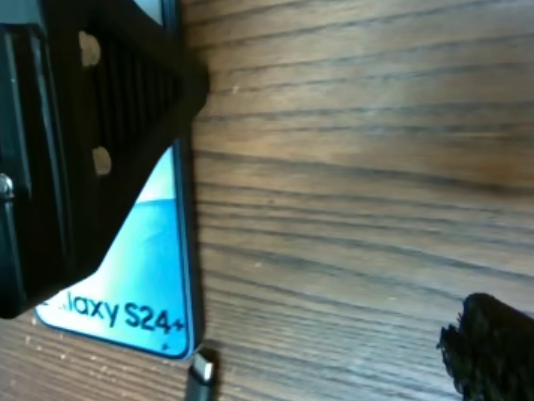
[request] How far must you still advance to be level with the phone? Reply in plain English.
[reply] 0.062 metres along the approach axis.
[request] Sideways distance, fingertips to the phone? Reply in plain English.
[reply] Approximately 0.034 metres left.
